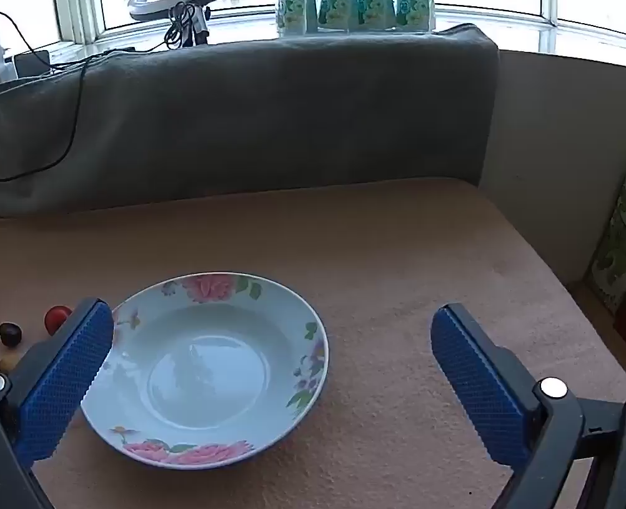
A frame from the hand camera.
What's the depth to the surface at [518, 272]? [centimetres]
Approx. 34.8 cm.

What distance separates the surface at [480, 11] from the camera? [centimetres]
Approx. 100.6 cm.

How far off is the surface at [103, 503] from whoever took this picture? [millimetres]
Approx. 183 mm.

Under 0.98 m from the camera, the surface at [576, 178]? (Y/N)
Y.

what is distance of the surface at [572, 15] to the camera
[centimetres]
Approx. 101.3 cm.

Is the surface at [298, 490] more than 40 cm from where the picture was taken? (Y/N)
N.

